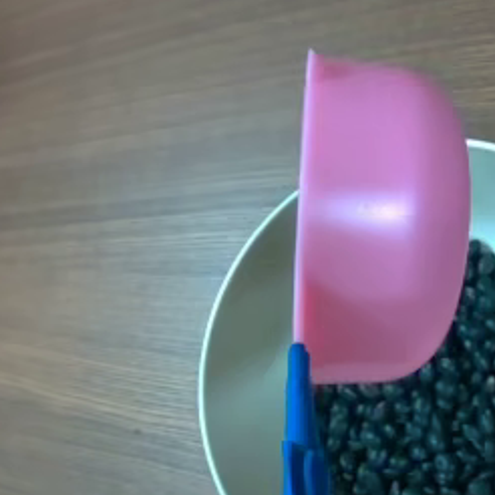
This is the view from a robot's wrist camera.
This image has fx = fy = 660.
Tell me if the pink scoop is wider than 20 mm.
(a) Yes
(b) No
(a)

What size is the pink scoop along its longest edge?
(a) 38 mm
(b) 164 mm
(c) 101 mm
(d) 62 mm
(d)

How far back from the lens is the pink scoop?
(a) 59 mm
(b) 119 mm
(b)

